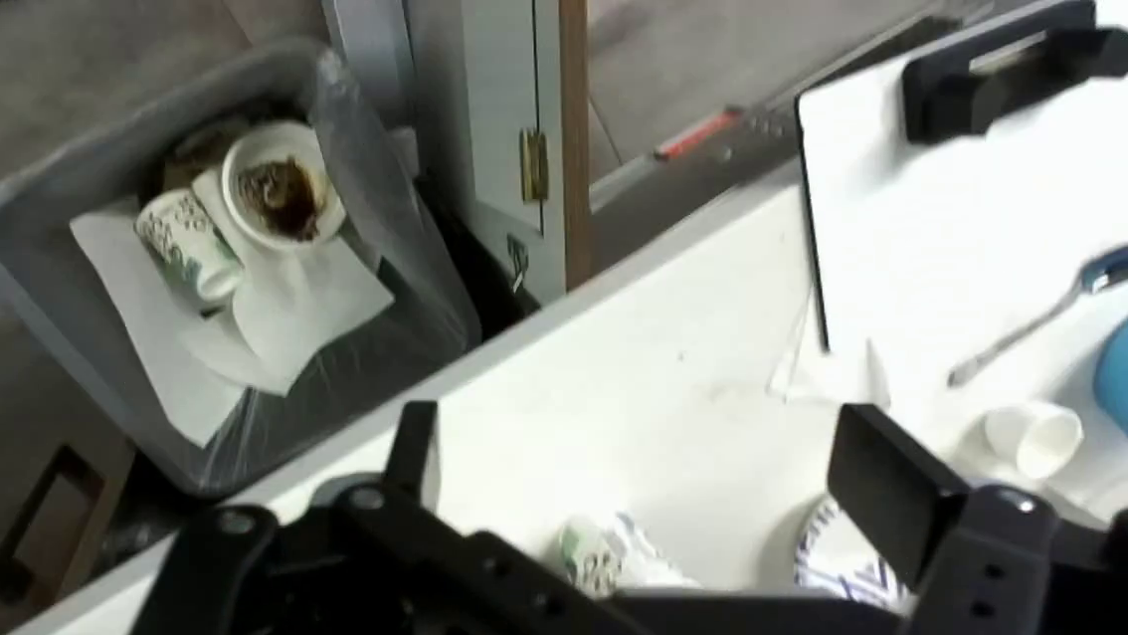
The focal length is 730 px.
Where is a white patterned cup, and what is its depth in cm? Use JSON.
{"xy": [175, 227], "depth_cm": 85.9}
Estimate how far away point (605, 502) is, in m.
0.568
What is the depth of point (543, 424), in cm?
52.7
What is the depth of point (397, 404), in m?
0.521
